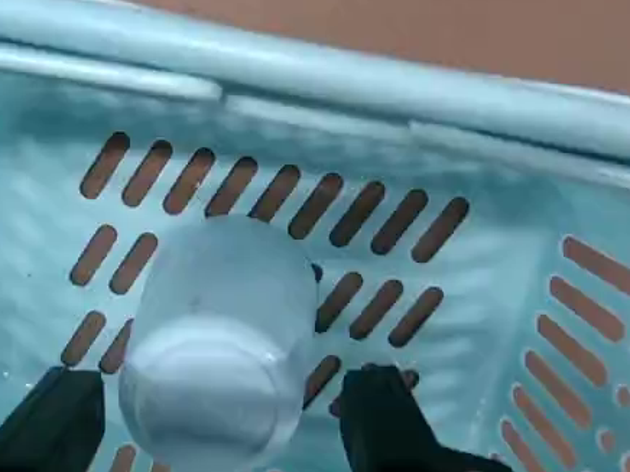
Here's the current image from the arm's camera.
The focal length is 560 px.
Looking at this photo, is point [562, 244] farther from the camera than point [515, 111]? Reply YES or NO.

YES

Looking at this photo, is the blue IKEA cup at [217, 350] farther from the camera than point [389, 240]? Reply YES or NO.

NO

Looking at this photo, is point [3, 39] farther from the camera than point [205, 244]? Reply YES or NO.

NO

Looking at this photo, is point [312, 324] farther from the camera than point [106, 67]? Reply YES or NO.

YES

